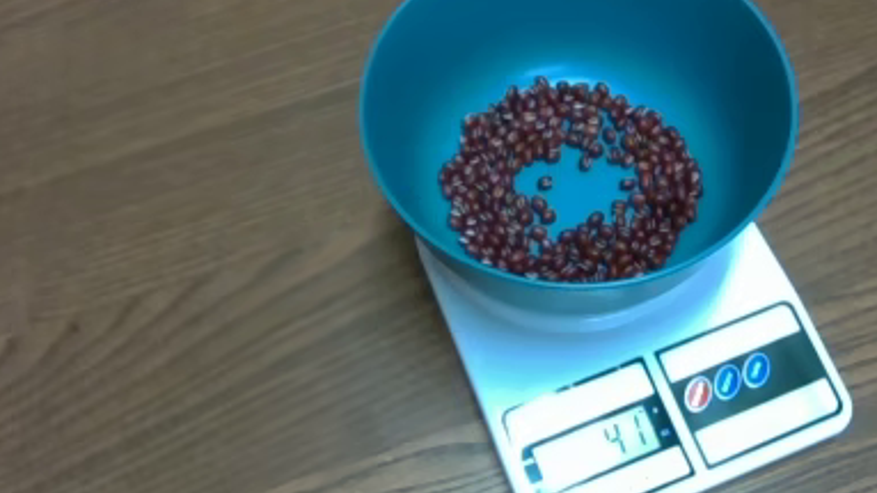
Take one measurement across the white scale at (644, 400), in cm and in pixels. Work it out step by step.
Real span ~ 15.0 cm
Edge pixels: (479, 401), (785, 279)
Apparent span = sqrt((785 - 479)**2 + (401 - 279)**2) = 329 px
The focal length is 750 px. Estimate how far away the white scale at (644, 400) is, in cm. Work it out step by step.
Distance = focal length * real span / apparent span = 750 * 15.0 / 329 = 34.2 cm
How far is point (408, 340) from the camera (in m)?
0.358
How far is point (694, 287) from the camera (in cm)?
33.8
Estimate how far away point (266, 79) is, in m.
0.422
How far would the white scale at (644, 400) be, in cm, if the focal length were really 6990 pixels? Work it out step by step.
Distance = focal length * real span / apparent span = 6990 * 15.0 / 329 = 318.7 cm
